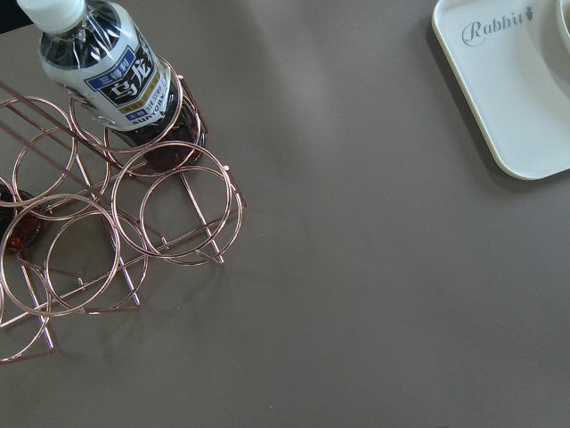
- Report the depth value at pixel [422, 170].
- 41.7 cm
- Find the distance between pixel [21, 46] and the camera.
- 45.5 cm
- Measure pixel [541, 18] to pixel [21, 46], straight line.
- 57.1 cm
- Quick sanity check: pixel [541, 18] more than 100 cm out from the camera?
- nope
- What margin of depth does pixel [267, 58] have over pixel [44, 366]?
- 6.1 cm
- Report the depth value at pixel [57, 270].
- 40.0 cm
